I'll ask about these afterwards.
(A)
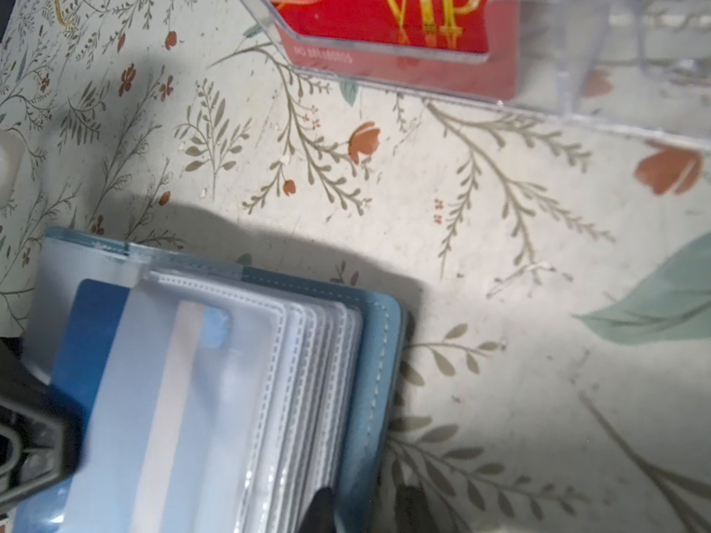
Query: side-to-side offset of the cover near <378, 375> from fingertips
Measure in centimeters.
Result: Right: 0.3 centimeters
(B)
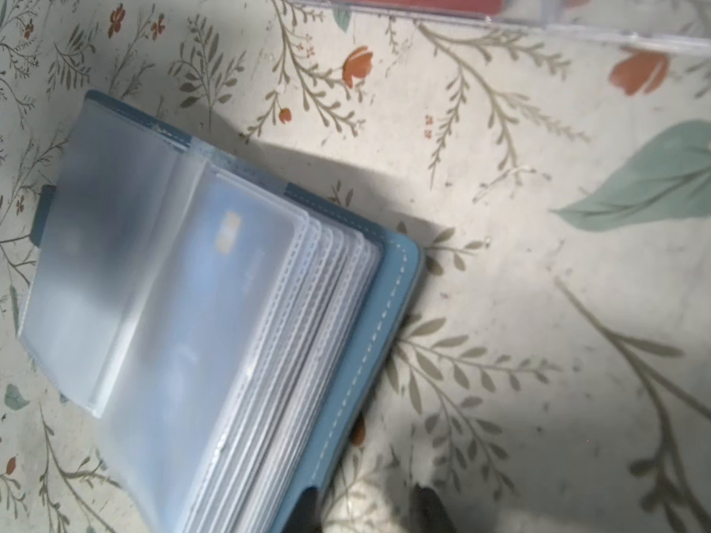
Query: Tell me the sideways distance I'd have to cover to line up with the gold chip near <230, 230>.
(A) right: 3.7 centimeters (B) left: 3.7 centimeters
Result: B
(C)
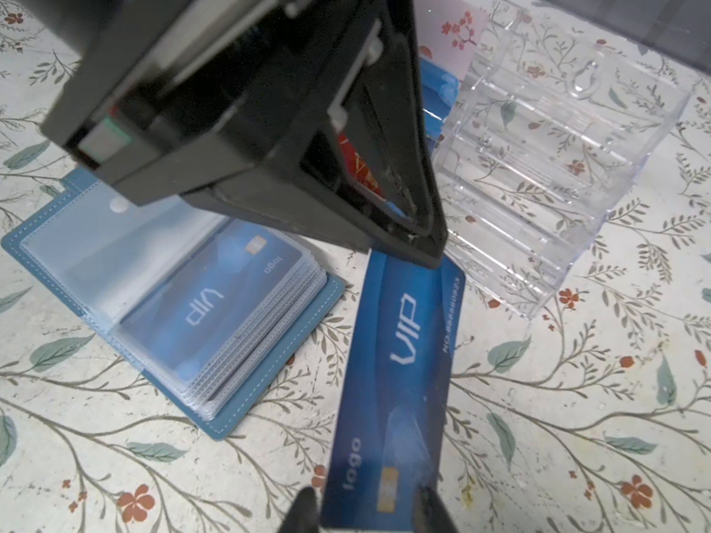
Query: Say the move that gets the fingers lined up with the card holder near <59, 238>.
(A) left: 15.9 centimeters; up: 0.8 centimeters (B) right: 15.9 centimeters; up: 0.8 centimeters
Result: A
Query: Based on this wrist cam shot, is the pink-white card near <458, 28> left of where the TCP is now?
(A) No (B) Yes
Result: A
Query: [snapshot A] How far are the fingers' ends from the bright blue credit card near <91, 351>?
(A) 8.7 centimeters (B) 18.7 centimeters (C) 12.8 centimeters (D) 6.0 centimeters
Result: A
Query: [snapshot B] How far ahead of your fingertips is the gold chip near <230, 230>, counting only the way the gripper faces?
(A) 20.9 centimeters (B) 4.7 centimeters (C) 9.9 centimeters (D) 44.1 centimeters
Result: B
